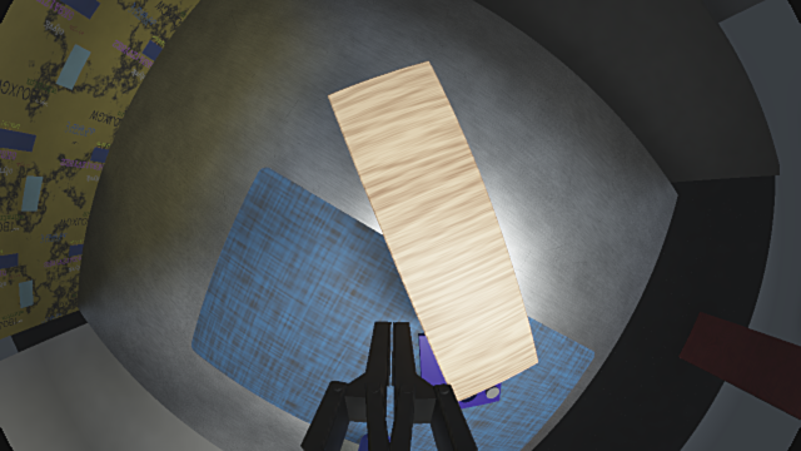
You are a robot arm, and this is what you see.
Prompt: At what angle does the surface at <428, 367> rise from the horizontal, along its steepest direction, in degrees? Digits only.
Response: 0

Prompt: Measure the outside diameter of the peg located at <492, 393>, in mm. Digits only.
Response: 19

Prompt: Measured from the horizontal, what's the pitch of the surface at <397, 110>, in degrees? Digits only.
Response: 0

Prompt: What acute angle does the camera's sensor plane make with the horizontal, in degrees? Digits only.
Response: 4

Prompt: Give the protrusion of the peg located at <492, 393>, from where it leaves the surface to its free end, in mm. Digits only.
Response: 6

